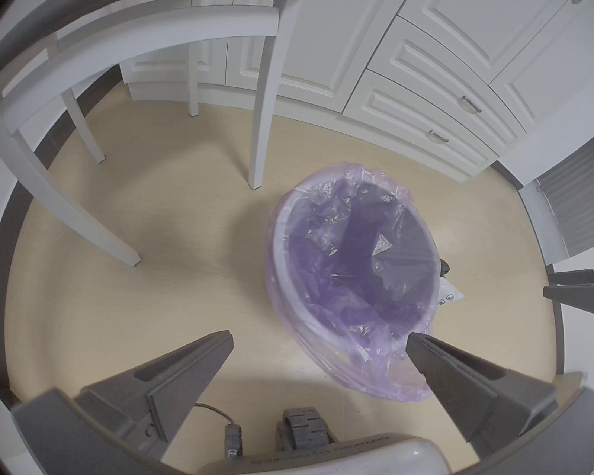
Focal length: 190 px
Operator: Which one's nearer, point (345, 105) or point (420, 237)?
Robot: Point (420, 237).
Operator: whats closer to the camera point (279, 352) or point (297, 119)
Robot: Point (279, 352).
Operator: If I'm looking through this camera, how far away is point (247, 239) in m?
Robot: 0.432 m.
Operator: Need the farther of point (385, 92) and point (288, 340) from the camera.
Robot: Point (385, 92).
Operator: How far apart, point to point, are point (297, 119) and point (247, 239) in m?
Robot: 0.502 m.
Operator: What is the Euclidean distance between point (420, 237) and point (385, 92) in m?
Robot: 0.537 m.
